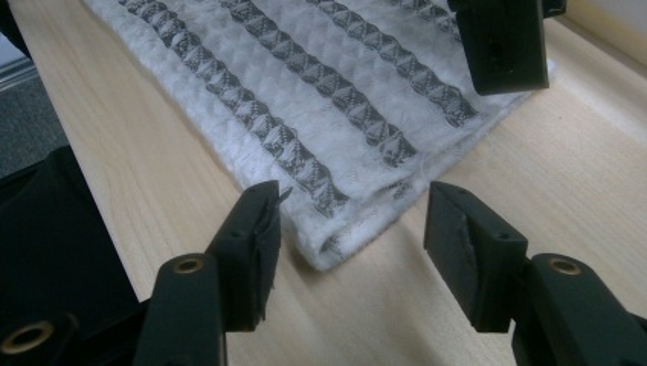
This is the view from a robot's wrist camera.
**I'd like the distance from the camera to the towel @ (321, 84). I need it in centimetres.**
about 14.3 centimetres

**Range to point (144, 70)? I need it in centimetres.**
about 15.0 centimetres

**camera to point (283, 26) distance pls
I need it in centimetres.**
about 15.9 centimetres

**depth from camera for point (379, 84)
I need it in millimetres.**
about 147 millimetres

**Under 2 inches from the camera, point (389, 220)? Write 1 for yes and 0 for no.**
0

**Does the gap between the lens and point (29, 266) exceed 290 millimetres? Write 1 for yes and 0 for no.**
0

